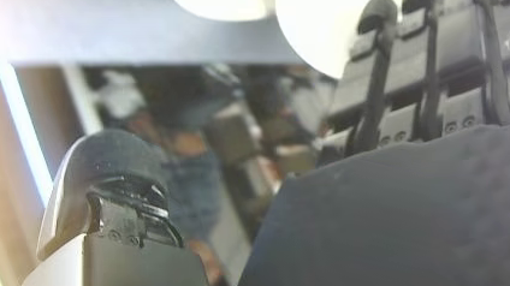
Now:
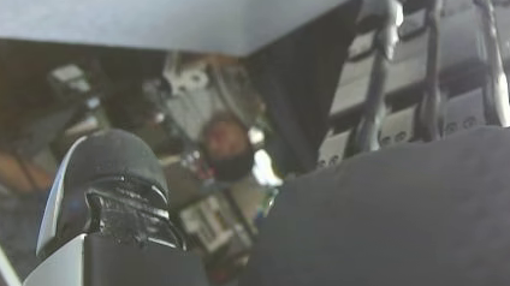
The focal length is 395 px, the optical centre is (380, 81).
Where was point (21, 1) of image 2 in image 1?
[150, 29]
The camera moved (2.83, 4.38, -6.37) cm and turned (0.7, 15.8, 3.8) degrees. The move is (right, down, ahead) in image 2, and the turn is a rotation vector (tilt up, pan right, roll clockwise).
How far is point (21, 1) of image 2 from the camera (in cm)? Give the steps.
Match in image 1: (150, 29)
Lens distortion: too large to triangulate
Estimated depth ≈ 32.8 cm
